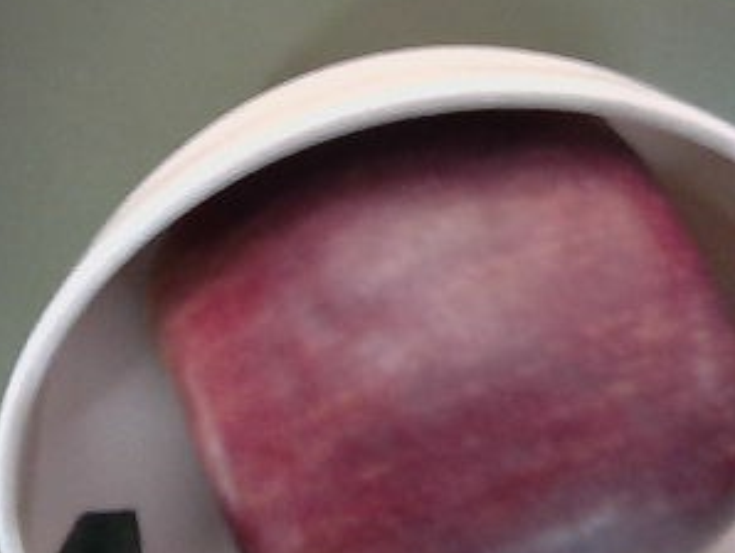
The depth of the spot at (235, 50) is 17.3 cm.
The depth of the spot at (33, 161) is 18.0 cm.
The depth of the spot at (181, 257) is 15.6 cm.
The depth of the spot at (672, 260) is 14.6 cm.
